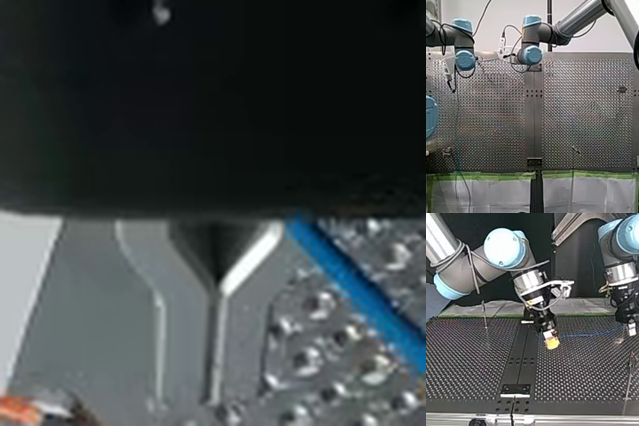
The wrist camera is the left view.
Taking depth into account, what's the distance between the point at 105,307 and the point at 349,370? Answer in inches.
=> 3.2 inches
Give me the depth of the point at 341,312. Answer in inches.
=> 15.1 inches
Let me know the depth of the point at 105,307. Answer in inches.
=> 15.8 inches
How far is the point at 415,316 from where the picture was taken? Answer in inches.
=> 14.9 inches
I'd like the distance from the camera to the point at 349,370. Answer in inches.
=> 14.7 inches
